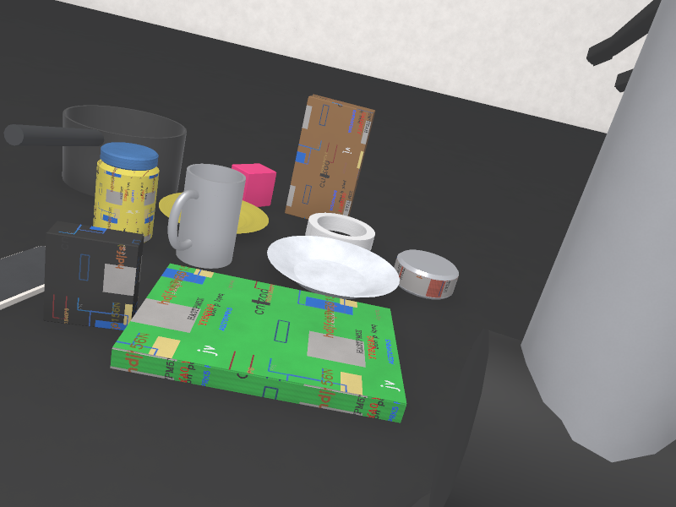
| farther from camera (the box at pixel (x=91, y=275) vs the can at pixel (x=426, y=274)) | the can |
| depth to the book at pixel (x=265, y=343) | 51.2 cm |
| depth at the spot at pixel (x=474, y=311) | 72.6 cm |
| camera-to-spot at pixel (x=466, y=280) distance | 81.8 cm |
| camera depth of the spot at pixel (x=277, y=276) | 68.8 cm |
